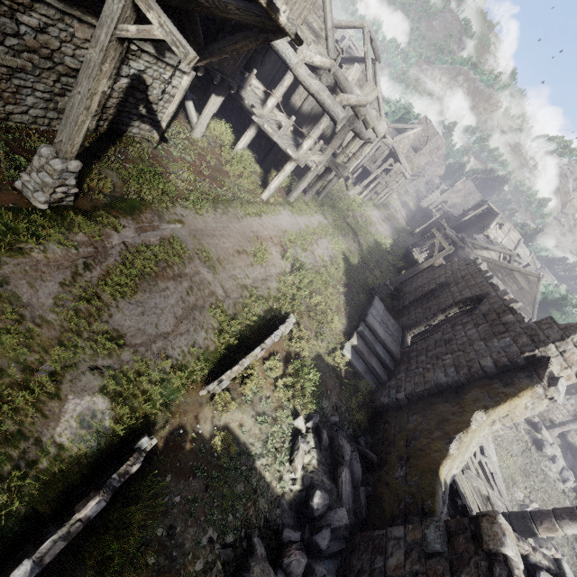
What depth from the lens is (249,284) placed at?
934cm

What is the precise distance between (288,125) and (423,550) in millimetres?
13860

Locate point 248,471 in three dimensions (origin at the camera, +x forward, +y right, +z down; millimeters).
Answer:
(6410, -891, 4056)

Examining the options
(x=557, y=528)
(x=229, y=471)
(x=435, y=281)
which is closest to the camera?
(x=229, y=471)

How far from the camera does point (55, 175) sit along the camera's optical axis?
597 centimetres

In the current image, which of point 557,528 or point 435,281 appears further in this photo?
point 435,281

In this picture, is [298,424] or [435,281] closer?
[298,424]

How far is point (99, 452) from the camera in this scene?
15.8ft

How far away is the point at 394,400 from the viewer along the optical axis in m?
9.98

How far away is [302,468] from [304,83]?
532 inches

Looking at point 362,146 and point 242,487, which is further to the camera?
point 362,146

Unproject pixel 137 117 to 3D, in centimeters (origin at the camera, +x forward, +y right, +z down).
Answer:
(911, -477, -539)

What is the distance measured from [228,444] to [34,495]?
3288mm

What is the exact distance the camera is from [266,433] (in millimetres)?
7211

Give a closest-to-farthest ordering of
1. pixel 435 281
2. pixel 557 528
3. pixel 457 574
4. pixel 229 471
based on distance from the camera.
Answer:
pixel 457 574 → pixel 229 471 → pixel 557 528 → pixel 435 281

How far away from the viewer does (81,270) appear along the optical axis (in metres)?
6.04

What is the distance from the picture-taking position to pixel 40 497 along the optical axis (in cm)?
415

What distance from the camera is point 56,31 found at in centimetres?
605

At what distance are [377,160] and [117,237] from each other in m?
31.6

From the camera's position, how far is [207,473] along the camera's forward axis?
5.87m

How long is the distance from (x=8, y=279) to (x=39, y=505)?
369cm

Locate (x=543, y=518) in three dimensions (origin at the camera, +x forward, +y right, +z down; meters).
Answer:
(7.25, 6.40, 5.79)

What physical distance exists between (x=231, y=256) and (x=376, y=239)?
18.3m
